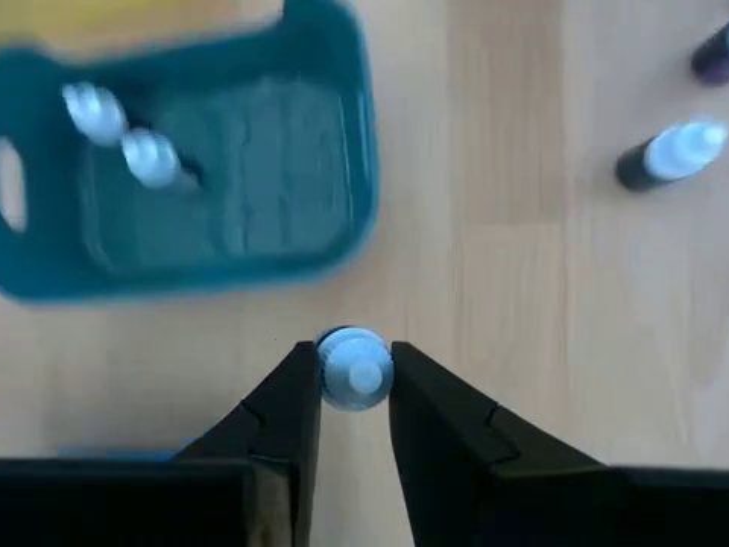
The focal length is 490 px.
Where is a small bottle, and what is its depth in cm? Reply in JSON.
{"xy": [673, 154], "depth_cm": 16.5}
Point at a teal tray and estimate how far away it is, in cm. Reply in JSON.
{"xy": [255, 98], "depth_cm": 22.7}
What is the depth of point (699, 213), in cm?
19.7
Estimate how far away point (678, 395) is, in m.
0.20
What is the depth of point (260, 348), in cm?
22.8
